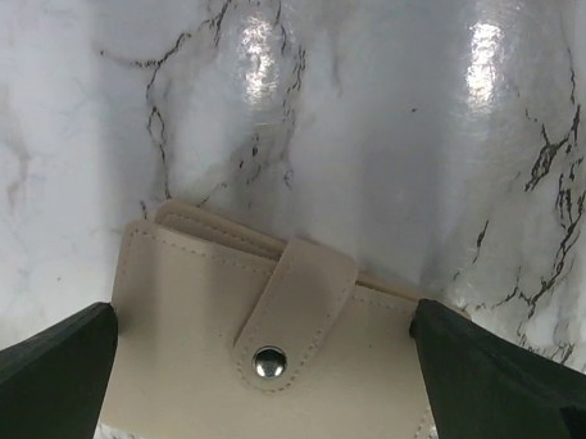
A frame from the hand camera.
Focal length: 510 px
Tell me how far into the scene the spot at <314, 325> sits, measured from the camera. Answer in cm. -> 14cm
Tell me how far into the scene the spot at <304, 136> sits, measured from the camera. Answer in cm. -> 14cm
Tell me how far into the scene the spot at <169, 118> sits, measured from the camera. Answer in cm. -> 14cm
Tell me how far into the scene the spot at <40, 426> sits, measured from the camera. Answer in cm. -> 10cm
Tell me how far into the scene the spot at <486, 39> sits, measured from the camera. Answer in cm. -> 13cm
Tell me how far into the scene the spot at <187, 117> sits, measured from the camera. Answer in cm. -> 14cm
